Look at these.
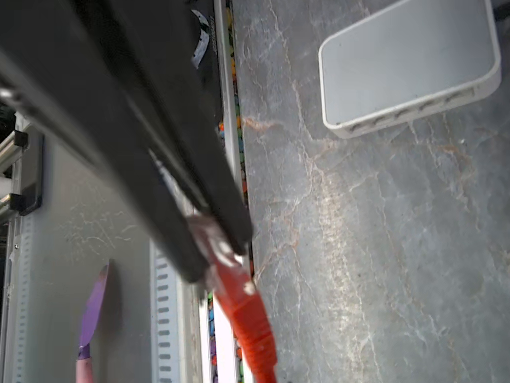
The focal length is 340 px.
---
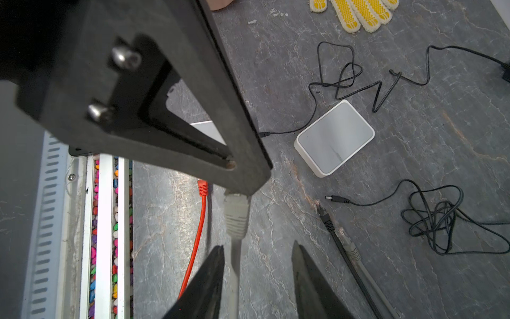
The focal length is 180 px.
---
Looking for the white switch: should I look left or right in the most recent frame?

right

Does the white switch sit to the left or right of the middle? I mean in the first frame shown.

right

